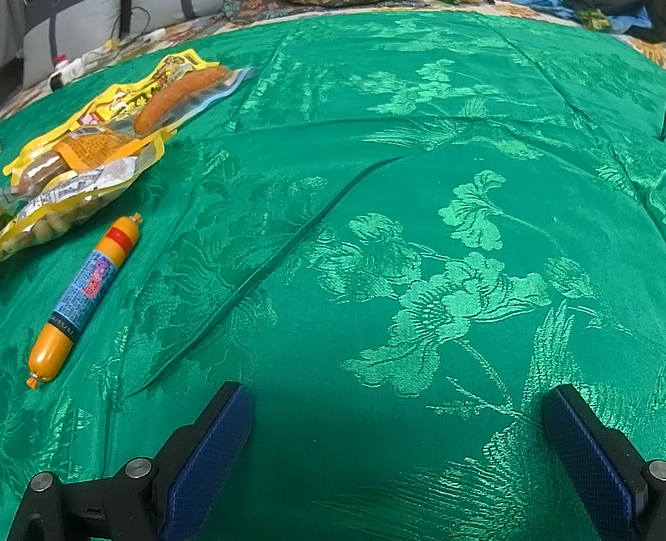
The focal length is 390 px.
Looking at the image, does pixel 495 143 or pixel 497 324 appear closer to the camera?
pixel 497 324

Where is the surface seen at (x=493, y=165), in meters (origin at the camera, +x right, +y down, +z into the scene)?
(0.083, -0.056, 0.185)

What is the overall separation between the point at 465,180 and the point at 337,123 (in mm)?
94

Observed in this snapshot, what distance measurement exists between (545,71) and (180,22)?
48.16 inches

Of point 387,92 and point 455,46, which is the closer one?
point 387,92

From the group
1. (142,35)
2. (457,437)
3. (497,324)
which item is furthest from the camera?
(142,35)

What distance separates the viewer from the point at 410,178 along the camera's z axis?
18.4 centimetres

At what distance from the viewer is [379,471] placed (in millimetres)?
101

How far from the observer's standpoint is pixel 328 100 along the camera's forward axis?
0.840 feet

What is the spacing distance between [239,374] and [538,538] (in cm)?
11.0

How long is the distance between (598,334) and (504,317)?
0.125ft

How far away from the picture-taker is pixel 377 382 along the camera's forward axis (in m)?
0.12

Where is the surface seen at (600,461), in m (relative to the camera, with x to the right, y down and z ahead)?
(0.058, 0.043, 0.063)

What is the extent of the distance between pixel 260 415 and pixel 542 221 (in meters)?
0.14

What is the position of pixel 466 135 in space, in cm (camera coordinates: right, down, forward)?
(7.6, -8.0, 20.7)

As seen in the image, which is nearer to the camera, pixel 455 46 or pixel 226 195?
pixel 226 195

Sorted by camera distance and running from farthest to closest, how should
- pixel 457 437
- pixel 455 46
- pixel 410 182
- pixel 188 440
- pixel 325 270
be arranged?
pixel 455 46 > pixel 410 182 > pixel 325 270 > pixel 457 437 > pixel 188 440

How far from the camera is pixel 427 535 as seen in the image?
86 millimetres

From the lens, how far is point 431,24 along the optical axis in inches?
15.49

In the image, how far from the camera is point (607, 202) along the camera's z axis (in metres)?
0.16

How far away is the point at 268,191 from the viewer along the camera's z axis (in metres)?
0.19

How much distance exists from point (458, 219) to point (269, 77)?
0.767 ft

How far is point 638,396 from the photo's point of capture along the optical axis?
97 millimetres
